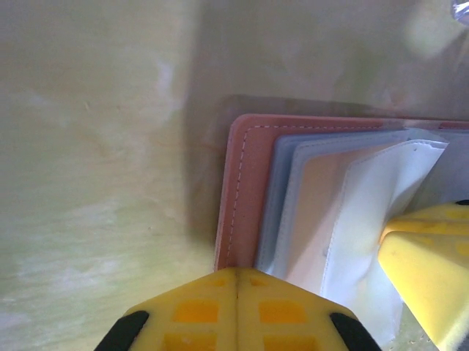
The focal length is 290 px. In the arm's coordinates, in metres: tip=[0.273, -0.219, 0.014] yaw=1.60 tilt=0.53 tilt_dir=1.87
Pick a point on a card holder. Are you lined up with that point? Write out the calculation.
Card holder: pixel (245, 190)
Where the gripper would land: (237, 265)
Error right in the picture ≈ 0.001 m
Error up in the picture ≈ 0.028 m
Picture right, in the arm's axes = (cos(yaw), sin(yaw)) = (cos(1.60), sin(1.60)) = (-0.029, 1.000)
Picture up, in the arm's axes = (-sin(yaw), cos(yaw)) = (-1.000, -0.029)
Move = error right · picture right + error up · picture up = 0.001 · (-0.029, 1.000) + 0.028 · (-1.000, -0.029) = (-0.028, 0.000) m
Target = tip + move = (0.273, -0.219) + (-0.028, 0.000) = (0.245, -0.219) m
Distance to move = √((-0.028)² + 0.000²) = 0.028 m
Lined up (within 0.02 m)? 0.028 ≥ 0.02, so no
